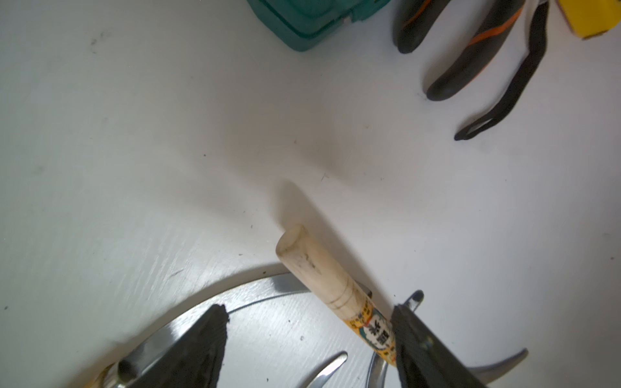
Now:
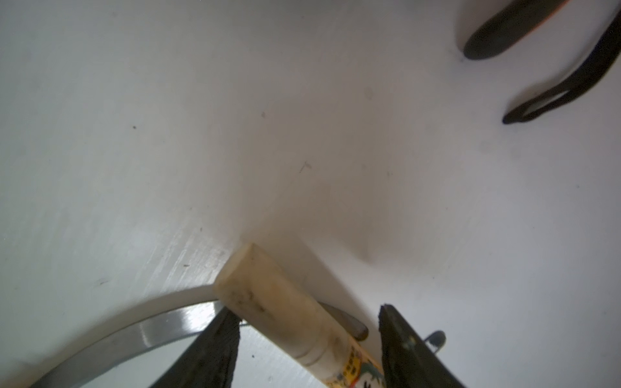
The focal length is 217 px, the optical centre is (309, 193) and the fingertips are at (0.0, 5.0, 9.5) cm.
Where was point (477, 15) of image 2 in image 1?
[435, 72]
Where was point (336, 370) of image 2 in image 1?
[357, 310]
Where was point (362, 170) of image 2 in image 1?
[363, 176]
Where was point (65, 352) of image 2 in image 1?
[147, 330]
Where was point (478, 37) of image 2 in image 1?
[436, 86]
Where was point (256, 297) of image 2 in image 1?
[310, 258]
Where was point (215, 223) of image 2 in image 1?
[262, 221]
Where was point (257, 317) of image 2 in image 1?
[310, 271]
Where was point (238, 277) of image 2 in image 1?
[299, 244]
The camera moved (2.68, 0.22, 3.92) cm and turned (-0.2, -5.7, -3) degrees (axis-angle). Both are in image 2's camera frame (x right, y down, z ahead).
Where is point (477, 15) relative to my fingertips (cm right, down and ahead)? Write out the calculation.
Same point in image 1: (435, 72)
Lens distortion: small
With the camera's turn undone = (435, 72) rotated by (0.2, 5.7, 3) degrees = (473, 71)
Parallax in y = 71 - 15 = 56 px
Pixels from centre = 71 - 193 = -122 px
Depth = (focal length * move down - pixels from centre * move ahead) / parallax = (217 * 0.22 - (-122) * 3.92) / 56 = (47.74 - (-478.24)) / 56 = 525.98 / 56 = 9.4 cm
Right of the camera ≈ 7.3 cm
Down from the camera ≈ -7.2 cm
From the fingertips = (right, down, depth) - fingertips = (7.3, -7.2, 9.4) - (0.0, 5.0, 9.5) = (7.3, -12.2, -0.1) cm
Would the fingertips close on that exact spot? no
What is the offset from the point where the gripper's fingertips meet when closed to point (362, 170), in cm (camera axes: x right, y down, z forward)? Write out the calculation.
Same point in image 1: (363, 176)
Lens distortion: small
With the camera's turn undone = (363, 176) rotated by (0.2, 5.7, 3) degrees = (387, 178)
Parallax in x = 387 - 362 = 25 px
Pixels from centre = 387 - 309 = 78 px
Depth = (focal length * move right - pixels from centre * move ahead) / parallax = (217 * 2.68 - 78 * 3.92) / 25 = (581.56 - 305.76) / 25 = 275.8 / 25 = 11.0 cm
Right of the camera = (x - centre x) * depth / focal length = (362 - 309) * 11.0 / 217 = 2.7 cm
Down from the camera = (y - centre y) * depth / focal length = (170 - 193) * 11.0 / 217 = -1.2 cm
From the fingertips = (right, down, depth) - fingertips = (2.7, -1.2, 11.0) - (0.0, 5.0, 9.5) = (2.7, -6.2, 1.5) cm
Would the fingertips close on that exact spot? no
